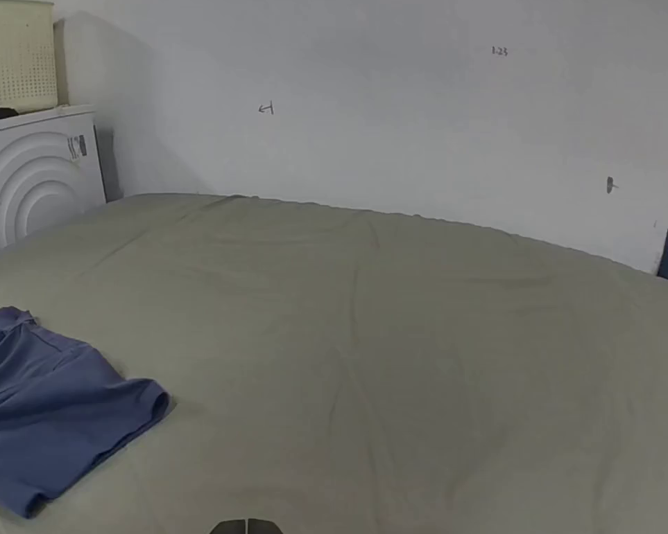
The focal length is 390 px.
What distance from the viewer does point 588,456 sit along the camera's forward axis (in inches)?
11.26

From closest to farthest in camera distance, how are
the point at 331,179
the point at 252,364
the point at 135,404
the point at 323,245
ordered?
the point at 135,404, the point at 252,364, the point at 323,245, the point at 331,179

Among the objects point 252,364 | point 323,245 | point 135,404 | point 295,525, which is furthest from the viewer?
point 323,245

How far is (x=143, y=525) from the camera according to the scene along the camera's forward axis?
0.637ft

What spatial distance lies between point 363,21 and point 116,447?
1.140 m

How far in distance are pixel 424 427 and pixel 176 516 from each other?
0.689ft

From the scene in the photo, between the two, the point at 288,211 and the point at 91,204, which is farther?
the point at 91,204

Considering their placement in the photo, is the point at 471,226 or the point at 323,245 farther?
the point at 471,226

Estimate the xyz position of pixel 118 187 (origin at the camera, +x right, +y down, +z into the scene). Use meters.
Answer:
(-0.814, -0.349, 1.379)

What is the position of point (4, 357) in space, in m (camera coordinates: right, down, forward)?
(-0.376, 0.086, 0.335)

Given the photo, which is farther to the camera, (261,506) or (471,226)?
(471,226)

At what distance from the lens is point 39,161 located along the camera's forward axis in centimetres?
95.0

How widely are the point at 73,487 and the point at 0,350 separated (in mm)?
244

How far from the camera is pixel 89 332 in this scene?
40.8cm

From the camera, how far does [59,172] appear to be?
1.036 m

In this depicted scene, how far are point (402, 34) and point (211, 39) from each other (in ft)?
1.880

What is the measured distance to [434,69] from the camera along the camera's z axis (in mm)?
989

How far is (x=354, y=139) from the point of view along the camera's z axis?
3.658 feet

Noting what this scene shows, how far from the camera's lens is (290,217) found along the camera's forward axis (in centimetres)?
90.9

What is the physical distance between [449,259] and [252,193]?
750 mm

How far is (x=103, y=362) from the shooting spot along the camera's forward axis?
1.064ft

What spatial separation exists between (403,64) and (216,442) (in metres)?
1.050

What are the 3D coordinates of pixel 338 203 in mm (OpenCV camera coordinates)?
(16, -192, 1191)
